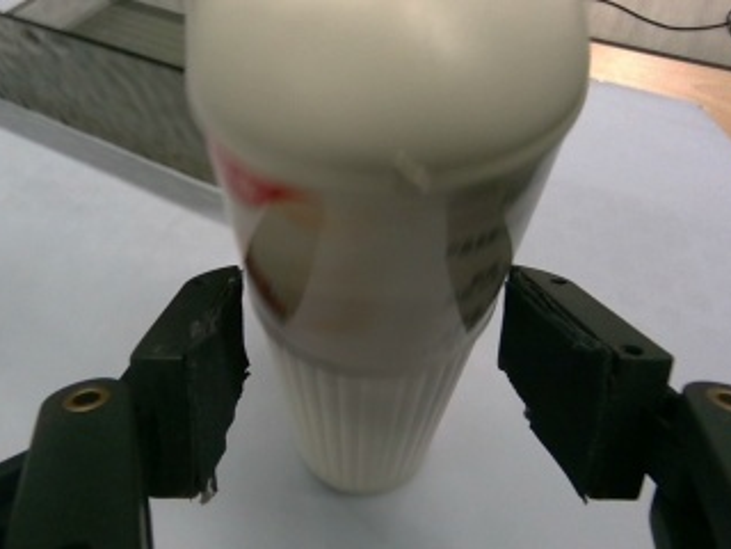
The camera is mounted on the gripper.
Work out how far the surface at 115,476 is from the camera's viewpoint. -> ~51 mm
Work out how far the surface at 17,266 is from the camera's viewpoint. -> ~249 mm
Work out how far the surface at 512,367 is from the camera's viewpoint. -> ~98 mm
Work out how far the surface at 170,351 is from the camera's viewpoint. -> ~69 mm
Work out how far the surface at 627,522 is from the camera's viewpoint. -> ~188 mm
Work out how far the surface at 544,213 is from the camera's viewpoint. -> ~273 mm
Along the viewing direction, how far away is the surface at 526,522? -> ~187 mm
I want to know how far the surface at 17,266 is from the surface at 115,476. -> ~254 mm
